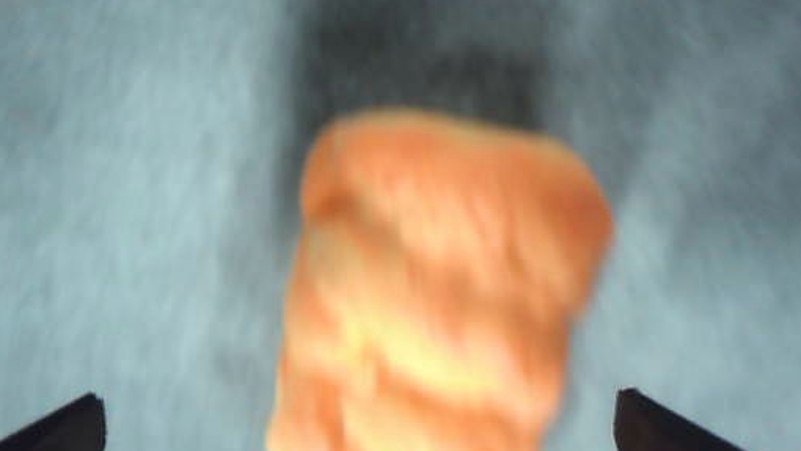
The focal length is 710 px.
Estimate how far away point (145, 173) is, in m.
0.168
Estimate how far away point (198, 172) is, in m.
0.166
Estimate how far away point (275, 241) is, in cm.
16.8
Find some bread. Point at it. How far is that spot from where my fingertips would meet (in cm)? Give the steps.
Where the fingertips would meet: pixel (365, 414), depth ≈ 12.3 cm
Bread: pixel (429, 365), depth ≈ 12.1 cm
Ahead = object depth - fingertip depth = 12.1 - 12.3 = -0.2 cm
Right of the fingertips ≈ 1.1 cm
Down from the fingertips ≈ -0.9 cm
Straight-line distance = √(ahead² + right² + down²) = √((-0.2)² + 1.1² + (-0.9)²) = 1.4 cm
